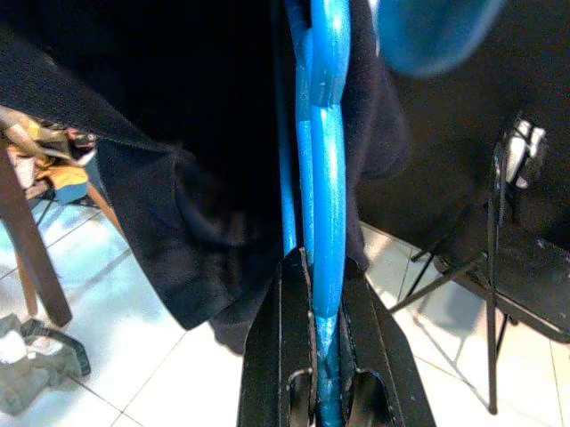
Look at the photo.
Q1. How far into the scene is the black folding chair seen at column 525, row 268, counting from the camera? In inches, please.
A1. Approx. 36.8 inches.

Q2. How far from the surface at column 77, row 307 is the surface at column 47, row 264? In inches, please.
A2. Approx. 8.7 inches.

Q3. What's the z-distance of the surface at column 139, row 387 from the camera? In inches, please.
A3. Approx. 35.0 inches.

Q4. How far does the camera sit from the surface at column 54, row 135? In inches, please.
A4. Approx. 32.2 inches.

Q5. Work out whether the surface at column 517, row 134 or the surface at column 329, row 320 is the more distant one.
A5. The surface at column 517, row 134.

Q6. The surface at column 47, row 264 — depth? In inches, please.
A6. Approx. 32.9 inches.

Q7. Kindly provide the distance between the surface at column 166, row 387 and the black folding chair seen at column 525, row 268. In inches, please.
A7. Approx. 38.1 inches.

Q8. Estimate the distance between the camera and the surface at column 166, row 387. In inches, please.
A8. Approx. 35.2 inches.

